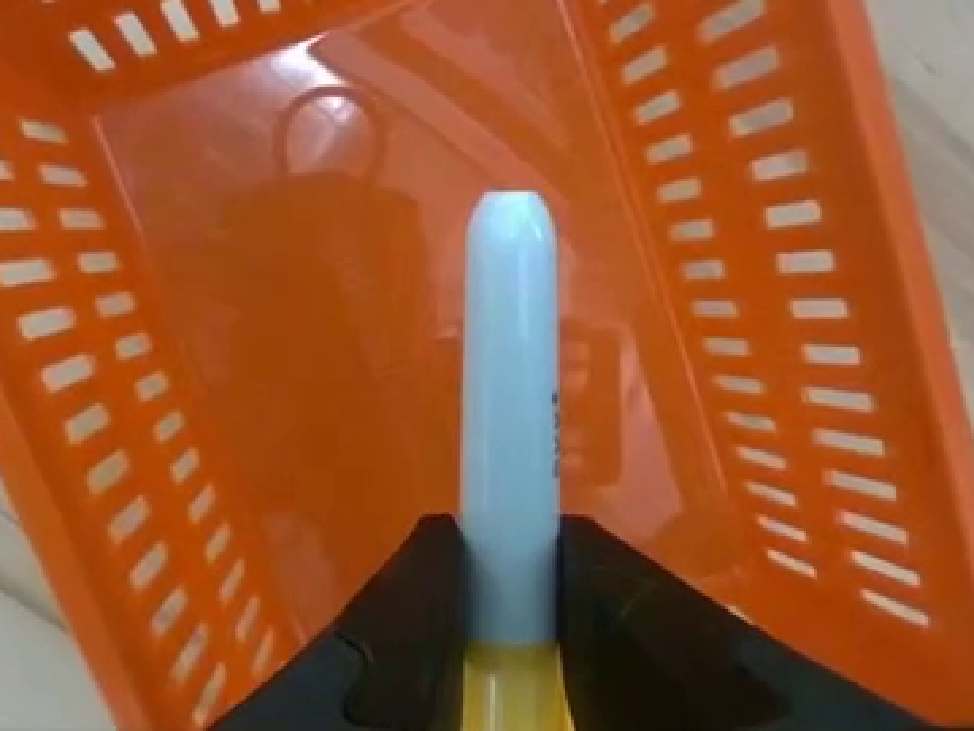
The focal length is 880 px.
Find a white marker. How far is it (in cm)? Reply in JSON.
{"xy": [507, 347], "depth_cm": 9.9}
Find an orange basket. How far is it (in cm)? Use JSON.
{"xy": [363, 255], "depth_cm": 15.4}
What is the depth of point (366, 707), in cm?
6.1
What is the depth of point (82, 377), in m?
0.117
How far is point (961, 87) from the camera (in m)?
0.161
